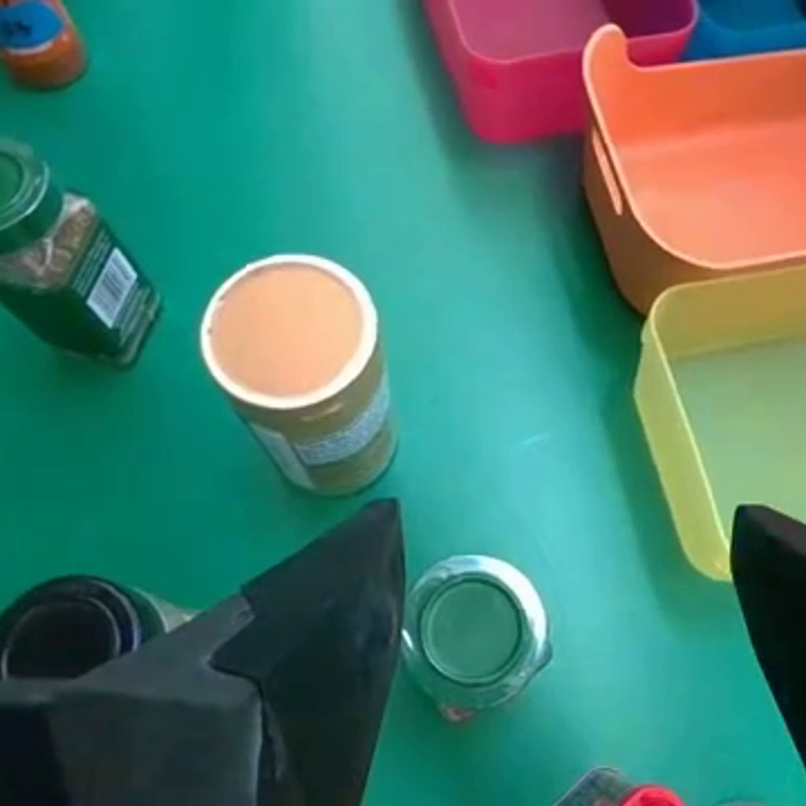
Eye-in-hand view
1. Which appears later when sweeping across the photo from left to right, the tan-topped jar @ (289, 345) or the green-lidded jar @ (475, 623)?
the green-lidded jar
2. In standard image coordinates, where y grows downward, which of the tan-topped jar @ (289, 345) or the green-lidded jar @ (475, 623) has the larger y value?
the green-lidded jar
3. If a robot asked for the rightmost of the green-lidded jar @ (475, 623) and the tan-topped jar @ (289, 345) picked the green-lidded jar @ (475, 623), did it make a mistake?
no
